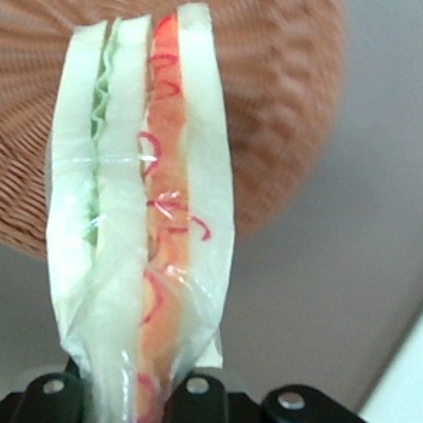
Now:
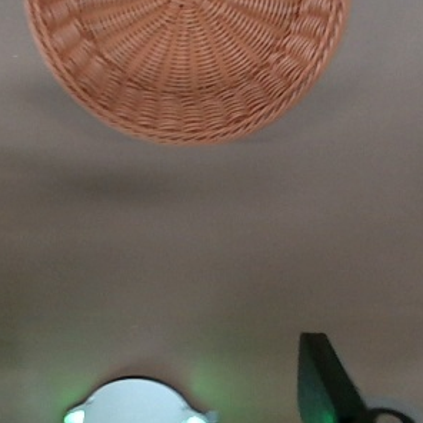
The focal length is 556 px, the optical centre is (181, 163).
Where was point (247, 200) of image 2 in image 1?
hidden
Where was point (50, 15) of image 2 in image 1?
out of view
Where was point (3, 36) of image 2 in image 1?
out of view
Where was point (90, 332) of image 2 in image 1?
out of view
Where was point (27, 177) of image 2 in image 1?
out of view
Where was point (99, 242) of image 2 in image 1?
out of view
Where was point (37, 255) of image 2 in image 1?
out of view
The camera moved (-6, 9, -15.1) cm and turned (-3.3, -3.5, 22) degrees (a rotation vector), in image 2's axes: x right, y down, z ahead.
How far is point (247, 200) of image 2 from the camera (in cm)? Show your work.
Same point in image 1: hidden, so can't triangulate
Depth ≈ 62.6 cm
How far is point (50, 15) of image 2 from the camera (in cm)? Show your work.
Same point in image 1: out of view, so can't triangulate
Depth ≈ 51.8 cm
